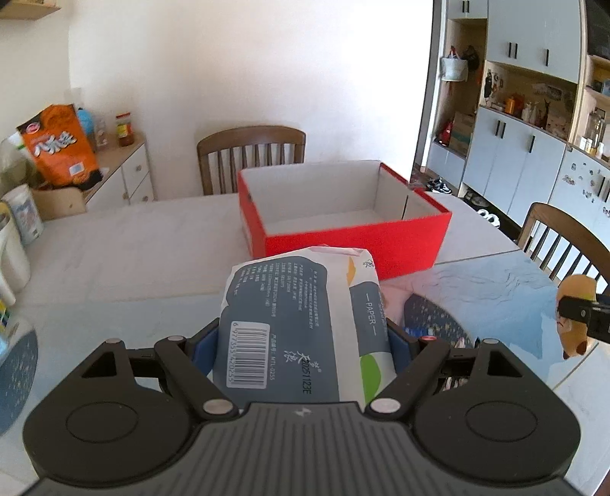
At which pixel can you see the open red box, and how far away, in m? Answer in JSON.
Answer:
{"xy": [343, 229], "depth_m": 0.323}

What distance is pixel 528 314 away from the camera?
1.170 ft

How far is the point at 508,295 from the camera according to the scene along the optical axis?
39.4 centimetres

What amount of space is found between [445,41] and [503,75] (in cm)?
75.2

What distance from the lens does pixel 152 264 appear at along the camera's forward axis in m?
0.422

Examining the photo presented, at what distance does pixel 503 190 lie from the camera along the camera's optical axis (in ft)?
6.400

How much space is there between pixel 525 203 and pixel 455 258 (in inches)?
78.17

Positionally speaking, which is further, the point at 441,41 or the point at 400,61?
the point at 441,41

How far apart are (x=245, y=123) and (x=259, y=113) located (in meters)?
0.071

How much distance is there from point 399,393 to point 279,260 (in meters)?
0.107

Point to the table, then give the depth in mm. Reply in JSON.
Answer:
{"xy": [114, 260], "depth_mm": 425}

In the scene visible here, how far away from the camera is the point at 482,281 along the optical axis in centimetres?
42.2

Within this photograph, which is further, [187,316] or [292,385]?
[187,316]

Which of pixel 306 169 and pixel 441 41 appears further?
pixel 441 41

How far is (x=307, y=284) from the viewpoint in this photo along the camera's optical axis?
0.146 metres

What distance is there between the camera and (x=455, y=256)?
1.562 ft

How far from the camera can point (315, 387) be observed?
0.347ft

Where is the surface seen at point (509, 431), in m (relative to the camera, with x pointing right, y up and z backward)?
(0.045, -0.038, -0.040)

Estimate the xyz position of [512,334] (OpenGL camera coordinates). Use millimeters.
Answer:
(316, -120, -328)
